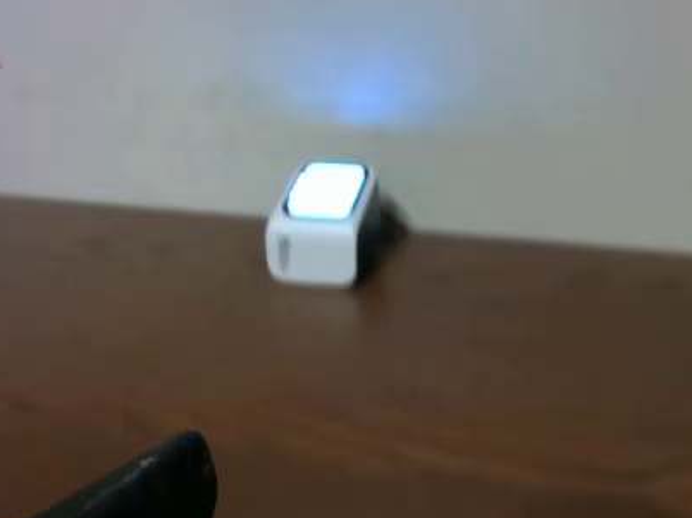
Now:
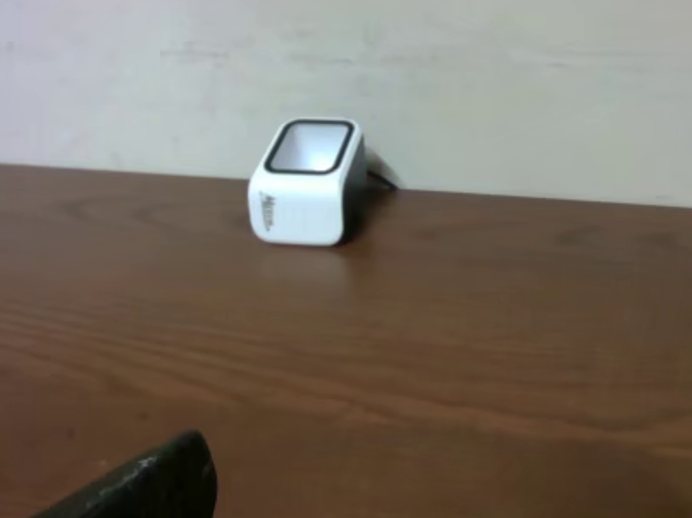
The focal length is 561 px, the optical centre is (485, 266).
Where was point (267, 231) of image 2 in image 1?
[283, 272]
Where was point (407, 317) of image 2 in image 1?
[417, 361]
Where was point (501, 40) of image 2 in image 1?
[513, 92]
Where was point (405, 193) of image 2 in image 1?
[417, 235]
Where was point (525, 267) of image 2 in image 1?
[533, 312]
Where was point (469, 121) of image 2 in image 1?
[480, 167]
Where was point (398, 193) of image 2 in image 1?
[410, 235]
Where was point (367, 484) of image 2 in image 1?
out of view
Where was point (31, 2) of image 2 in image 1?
[66, 47]
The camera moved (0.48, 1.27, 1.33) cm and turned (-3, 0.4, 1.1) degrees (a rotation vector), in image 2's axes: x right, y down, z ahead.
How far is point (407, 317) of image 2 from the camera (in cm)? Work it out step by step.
In image 1: (417, 361)
Lens distortion: small
With the camera's turn undone = (417, 361) rotated by (3, -0.4, -1.1) degrees = (415, 332)
Parallax in y = 332 - 317 = 15 px
Pixels from centre = 332 - 266 = 66 px
Depth = (focal length * move down - pixels from centre * move ahead) / parallax = (561 * 1.27 - 66 * 1.33) / 15 = (712.47 - 87.78) / 15 = 624.69 / 15 = 41.6 cm
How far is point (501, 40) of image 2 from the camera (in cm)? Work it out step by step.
In image 1: (513, 92)
Lens distortion: small
With the camera's turn undone = (513, 92) rotated by (3, -0.4, -1.1) degrees = (506, 59)
Parallax in y = 59 - 40 = 19 px
Pixels from centre = 59 - 266 = -207 px
Depth = (focal length * move down - pixels from centre * move ahead) / parallax = (561 * 1.27 - (-207) * 1.33) / 19 = (712.47 - (-275.31)) / 19 = 987.78 / 19 = 52.0 cm
